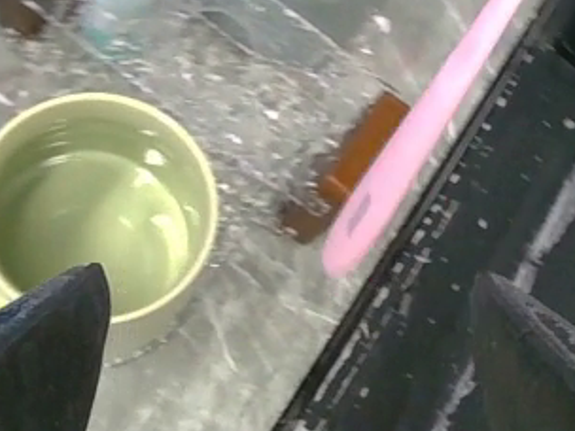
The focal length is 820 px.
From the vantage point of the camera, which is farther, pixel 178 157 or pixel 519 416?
pixel 178 157

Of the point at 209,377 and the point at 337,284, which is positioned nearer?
the point at 209,377

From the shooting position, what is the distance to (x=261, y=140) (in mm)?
429

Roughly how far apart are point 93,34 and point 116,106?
0.073 metres

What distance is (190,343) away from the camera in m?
0.395

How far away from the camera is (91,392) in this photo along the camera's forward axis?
144mm

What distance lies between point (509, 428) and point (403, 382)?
306 millimetres

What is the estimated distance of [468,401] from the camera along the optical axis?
422 mm

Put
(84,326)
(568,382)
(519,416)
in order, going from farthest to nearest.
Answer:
(84,326) → (519,416) → (568,382)

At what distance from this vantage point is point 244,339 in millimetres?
403

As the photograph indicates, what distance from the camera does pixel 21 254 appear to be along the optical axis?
1.206ft

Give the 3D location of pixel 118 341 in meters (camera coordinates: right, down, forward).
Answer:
(-0.067, 0.050, 0.332)

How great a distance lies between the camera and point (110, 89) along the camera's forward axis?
0.415m

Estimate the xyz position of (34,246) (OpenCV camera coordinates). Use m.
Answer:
(-0.114, 0.014, 0.376)

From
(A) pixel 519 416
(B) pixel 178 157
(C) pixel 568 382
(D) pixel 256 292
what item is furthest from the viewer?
(D) pixel 256 292

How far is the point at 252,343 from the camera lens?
1.325 feet

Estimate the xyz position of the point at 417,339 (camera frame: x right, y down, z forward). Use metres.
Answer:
(0.068, 0.065, 0.427)

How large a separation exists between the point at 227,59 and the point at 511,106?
6.81 inches

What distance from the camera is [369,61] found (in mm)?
463

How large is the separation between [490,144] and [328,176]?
15.7 cm

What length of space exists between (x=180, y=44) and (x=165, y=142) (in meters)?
0.104

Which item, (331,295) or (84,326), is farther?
(331,295)

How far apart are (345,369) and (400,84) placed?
0.165m
